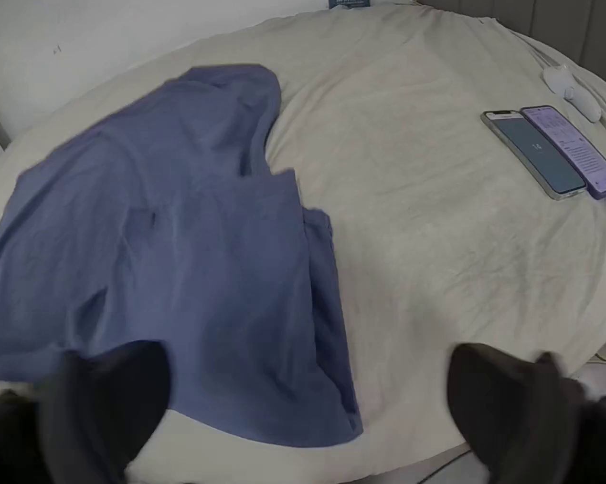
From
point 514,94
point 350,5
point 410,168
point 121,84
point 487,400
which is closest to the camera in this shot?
point 487,400

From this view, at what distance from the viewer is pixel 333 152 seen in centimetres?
25.6

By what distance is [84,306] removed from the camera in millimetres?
195

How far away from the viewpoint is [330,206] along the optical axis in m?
0.220

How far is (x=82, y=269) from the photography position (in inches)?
8.78

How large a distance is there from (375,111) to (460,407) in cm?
29.8

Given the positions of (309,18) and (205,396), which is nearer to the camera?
(205,396)

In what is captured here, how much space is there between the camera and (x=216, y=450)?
5.30 inches

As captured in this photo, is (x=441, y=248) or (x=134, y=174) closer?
(x=441, y=248)

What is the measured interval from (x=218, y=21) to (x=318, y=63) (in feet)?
2.602

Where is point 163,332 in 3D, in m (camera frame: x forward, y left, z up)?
(0.193, 0.111, -0.074)

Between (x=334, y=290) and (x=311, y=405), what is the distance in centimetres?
7.2

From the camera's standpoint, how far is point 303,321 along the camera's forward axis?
16.0 centimetres

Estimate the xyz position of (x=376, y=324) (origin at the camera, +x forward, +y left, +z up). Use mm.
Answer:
(163, -46, -53)

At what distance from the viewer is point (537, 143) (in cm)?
22.2

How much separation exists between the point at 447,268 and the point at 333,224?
92mm

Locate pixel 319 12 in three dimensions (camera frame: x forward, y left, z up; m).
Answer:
(0.704, -0.054, 0.783)

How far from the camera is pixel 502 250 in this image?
171mm

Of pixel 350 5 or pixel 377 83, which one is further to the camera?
pixel 350 5

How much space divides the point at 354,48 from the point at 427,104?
0.750ft

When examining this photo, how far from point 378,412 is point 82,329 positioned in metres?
0.246

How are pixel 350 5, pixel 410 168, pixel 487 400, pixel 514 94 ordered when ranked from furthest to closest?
pixel 350 5, pixel 514 94, pixel 410 168, pixel 487 400

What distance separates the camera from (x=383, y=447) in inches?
4.88
